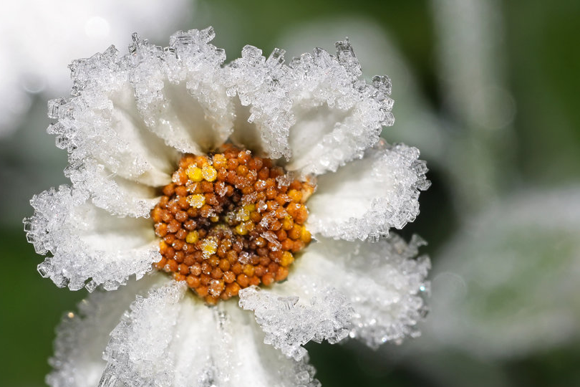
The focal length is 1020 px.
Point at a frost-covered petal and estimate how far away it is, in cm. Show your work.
Pixel: (344, 295)
Edge pixels: (255, 315), (426, 275)
Size in the image = sqrt((426 - 255)^2 + (315 - 275)^2) = 176 px
Real size ≈ 1.3 cm
Depth = focal length * real size / size in the image = 1020 * 1.3 / 176 = 7.5 cm
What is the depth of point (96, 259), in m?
0.067
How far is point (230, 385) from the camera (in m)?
0.070
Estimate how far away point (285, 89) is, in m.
0.067
